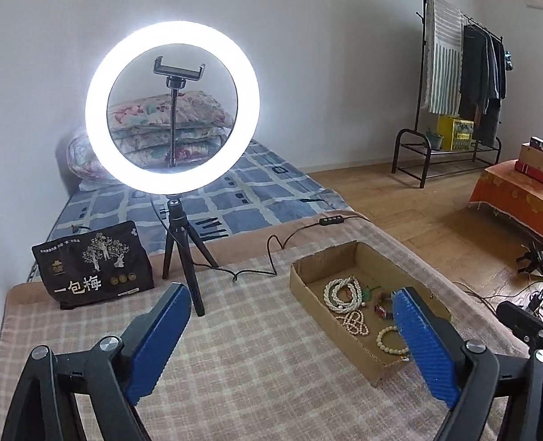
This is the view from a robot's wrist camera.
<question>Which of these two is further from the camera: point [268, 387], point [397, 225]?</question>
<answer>point [397, 225]</answer>
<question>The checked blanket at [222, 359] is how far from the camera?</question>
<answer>37.8 centimetres</answer>
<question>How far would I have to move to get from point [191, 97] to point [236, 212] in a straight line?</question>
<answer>59.1 centimetres</answer>
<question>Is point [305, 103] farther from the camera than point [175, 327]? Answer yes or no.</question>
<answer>yes</answer>
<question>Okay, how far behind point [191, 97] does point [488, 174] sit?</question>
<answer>23.7 centimetres</answer>
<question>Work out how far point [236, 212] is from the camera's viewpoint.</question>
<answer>81.7 centimetres</answer>
